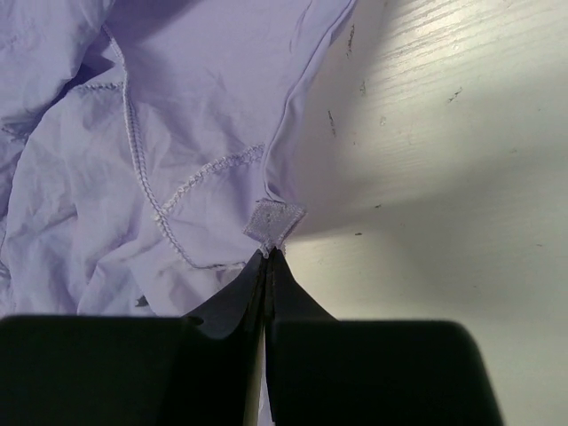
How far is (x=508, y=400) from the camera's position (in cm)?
22.4

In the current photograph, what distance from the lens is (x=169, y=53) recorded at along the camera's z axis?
216 mm

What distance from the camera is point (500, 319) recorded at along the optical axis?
0.205 metres

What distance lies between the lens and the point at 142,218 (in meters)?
0.249

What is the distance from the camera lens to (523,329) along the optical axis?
20.3 centimetres

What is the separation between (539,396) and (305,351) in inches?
10.18

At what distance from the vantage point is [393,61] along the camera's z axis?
6.95 inches

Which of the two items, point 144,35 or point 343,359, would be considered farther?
point 144,35

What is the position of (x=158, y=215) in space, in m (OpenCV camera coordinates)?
(-0.085, -0.004, 0.234)

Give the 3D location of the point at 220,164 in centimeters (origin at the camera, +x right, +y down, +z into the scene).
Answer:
(-4.0, -3.5, 21.3)

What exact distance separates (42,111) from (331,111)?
0.719 feet

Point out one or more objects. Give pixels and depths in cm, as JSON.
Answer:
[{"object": "jacket", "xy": [177, 133], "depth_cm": 22.1}]

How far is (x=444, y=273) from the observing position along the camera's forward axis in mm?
207

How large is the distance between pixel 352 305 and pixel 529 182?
0.127 meters

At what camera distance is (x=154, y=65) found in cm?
22.0

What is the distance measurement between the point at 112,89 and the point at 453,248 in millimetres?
240

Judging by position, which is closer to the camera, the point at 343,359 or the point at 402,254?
the point at 343,359

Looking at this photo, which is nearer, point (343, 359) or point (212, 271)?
point (343, 359)
